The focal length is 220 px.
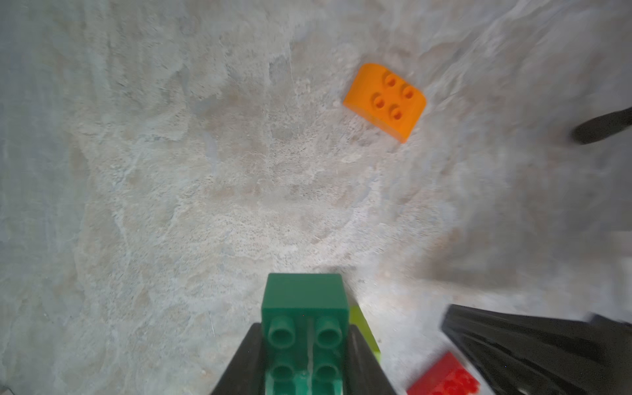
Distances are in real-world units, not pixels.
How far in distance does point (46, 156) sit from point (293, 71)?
206 millimetres

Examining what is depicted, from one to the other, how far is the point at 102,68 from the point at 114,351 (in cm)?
23.5

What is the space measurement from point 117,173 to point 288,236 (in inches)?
5.88

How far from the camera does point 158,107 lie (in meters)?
0.173

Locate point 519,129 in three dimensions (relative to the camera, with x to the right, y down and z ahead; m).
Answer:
(0.181, -0.063, 0.188)

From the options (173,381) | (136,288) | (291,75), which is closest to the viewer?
(291,75)

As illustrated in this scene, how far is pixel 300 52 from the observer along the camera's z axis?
17.0 cm

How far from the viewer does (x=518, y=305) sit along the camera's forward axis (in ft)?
0.730

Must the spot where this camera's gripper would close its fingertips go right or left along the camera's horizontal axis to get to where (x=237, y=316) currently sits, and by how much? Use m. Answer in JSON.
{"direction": "left", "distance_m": 0.067}

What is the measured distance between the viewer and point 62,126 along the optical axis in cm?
17.3

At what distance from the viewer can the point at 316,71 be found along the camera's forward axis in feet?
0.566

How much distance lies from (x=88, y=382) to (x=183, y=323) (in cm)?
11.5

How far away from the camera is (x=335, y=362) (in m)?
0.072

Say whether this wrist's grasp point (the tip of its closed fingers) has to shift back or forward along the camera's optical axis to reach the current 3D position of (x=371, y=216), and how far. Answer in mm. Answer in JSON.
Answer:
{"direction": "forward", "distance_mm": 104}

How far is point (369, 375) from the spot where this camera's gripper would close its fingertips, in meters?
0.043

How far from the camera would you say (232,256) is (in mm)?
202

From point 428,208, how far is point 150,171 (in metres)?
0.240

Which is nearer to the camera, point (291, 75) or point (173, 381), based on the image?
point (291, 75)

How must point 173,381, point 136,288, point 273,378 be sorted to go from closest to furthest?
point 273,378, point 136,288, point 173,381

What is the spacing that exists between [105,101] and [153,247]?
11.4 centimetres

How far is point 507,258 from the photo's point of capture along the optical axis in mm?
211

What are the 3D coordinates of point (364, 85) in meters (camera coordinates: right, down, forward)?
(0.043, -0.087, 0.167)

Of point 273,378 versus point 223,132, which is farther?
point 223,132

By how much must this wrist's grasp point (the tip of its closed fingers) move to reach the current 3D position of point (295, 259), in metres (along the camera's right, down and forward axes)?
(-0.011, -0.005, 0.110)

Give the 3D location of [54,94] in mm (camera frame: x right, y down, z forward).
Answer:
(-193, -82, 168)

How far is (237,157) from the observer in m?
0.184

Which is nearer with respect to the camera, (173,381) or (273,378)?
(273,378)
